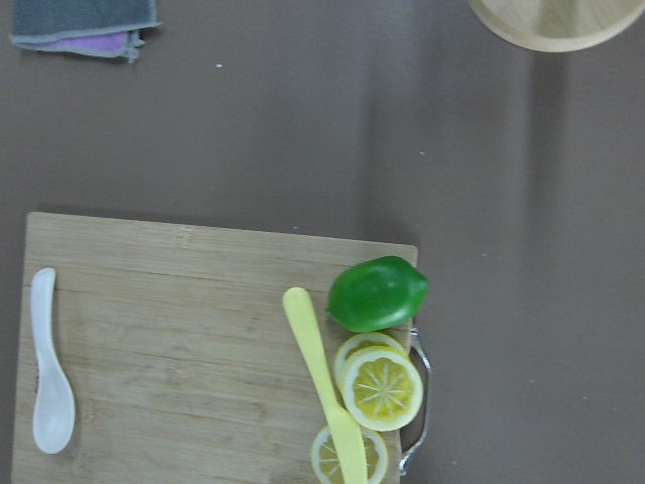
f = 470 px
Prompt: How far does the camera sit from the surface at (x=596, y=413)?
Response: Approx. 13.7 inches.

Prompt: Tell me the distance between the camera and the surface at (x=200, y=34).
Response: Approx. 15.4 inches.

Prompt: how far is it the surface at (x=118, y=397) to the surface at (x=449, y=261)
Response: Approx. 11.5 inches.

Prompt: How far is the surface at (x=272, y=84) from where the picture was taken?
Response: Approx. 15.0 inches.

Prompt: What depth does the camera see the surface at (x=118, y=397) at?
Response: Approx. 15.2 inches.

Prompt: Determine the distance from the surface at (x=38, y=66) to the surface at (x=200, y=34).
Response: Approx. 6.0 inches.

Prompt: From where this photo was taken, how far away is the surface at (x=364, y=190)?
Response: Approx. 14.6 inches.

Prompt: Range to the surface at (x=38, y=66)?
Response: Approx. 16.2 inches.

